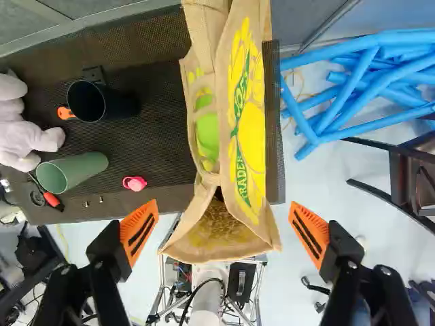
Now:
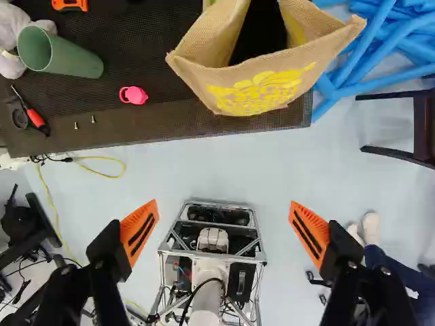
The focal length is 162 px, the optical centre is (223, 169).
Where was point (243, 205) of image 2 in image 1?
hidden
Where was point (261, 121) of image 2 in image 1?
hidden
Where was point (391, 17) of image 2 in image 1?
[372, 67]
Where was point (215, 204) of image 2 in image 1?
hidden
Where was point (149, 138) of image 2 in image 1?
hidden
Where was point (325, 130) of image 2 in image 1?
[312, 166]
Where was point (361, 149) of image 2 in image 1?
[347, 181]
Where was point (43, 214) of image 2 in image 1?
[54, 244]
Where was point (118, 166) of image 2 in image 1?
hidden
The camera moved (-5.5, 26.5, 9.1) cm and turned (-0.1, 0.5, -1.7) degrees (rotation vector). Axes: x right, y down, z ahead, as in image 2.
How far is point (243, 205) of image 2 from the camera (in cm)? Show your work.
Match in image 1: hidden, so can't triangulate
Depth by eye: about 132.8 cm
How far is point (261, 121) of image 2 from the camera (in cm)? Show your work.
Match in image 1: hidden, so can't triangulate
Depth by eye: about 50.4 cm
